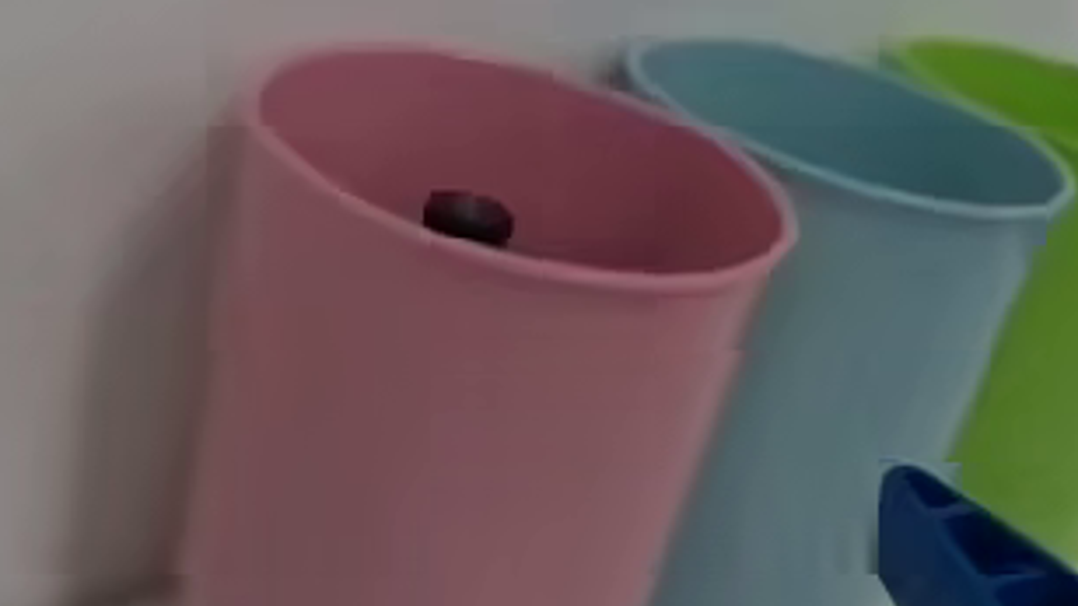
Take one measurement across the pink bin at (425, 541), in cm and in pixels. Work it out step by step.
True size ≈ 14.1 cm
Edges: (210, 389), (656, 565)
Apparent size = √((656 − 210)² + (565 − 389)²) = 479 px
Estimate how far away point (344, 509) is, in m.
0.367
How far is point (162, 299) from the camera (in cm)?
46.1
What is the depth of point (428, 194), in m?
0.472
